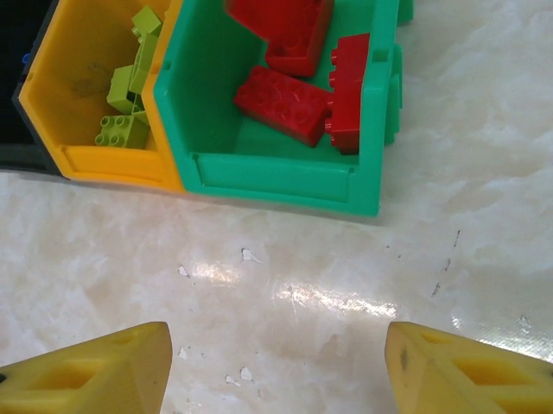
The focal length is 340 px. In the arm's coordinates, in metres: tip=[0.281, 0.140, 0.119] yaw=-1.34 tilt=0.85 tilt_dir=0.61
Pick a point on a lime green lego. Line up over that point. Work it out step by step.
Lime green lego: pixel (123, 131)
Spot straight below the gripper: (353, 330)
Gap right in the picture ≈ -0.166 m
Gap up in the picture ≈ 0.150 m
Picture right, in the arm's axes = (cos(yaw), sin(yaw)) = (cos(-1.34), sin(-1.34)) = (0.229, -0.973)
Picture up, in the arm's axes = (-sin(yaw), cos(yaw)) = (0.973, 0.229)
Move = gap right × picture right + gap up × picture up = -0.166 × (0.229, -0.973) + 0.150 × (0.973, 0.229) = (0.108, 0.196) m
Target = tip + move = (0.281, 0.140) + (0.108, 0.196) = (0.389, 0.336) m
Length of the move = √(0.108² + 0.196²) = 0.224 m
Lined up to begin with (within 0.02 m)? 0.224 ≥ 0.02, so no
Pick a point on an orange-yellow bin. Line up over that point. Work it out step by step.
Orange-yellow bin: pixel (89, 40)
Spot straight below the gripper: (353, 330)
Gap right in the picture ≈ -0.177 m
Gap up in the picture ≈ 0.214 m
Picture right, in the arm's axes = (cos(yaw), sin(yaw)) = (cos(-1.34), sin(-1.34)) = (0.229, -0.973)
Picture up, in the arm's axes = (-sin(yaw), cos(yaw)) = (0.973, 0.229)
Move = gap right × picture right + gap up × picture up = -0.177 × (0.229, -0.973) + 0.214 × (0.973, 0.229) = (0.168, 0.221) m
Target = tip + move = (0.281, 0.140) + (0.168, 0.221) = (0.449, 0.361) m
Length of the move = √(0.168² + 0.221²) = 0.278 m
Lined up to begin with (within 0.02 m)? 0.278 ≥ 0.02, so no
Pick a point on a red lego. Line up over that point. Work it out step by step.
Red lego: pixel (290, 105)
Spot straight below the gripper: (353, 330)
Gap right in the picture ≈ -0.026 m
Gap up in the picture ≈ 0.139 m
Picture right, in the arm's axes = (cos(yaw), sin(yaw)) = (cos(-1.34), sin(-1.34)) = (0.229, -0.973)
Picture up, in the arm's axes = (-sin(yaw), cos(yaw)) = (0.973, 0.229)
Move = gap right × picture right + gap up × picture up = -0.026 × (0.229, -0.973) + 0.139 × (0.973, 0.229) = (0.129, 0.057) m
Target = tip + move = (0.281, 0.140) + (0.129, 0.057) = (0.410, 0.197) m
Length of the move = √(0.129² + 0.057²) = 0.141 m
Lined up to begin with (within 0.02 m)? 0.141 ≥ 0.02, so no
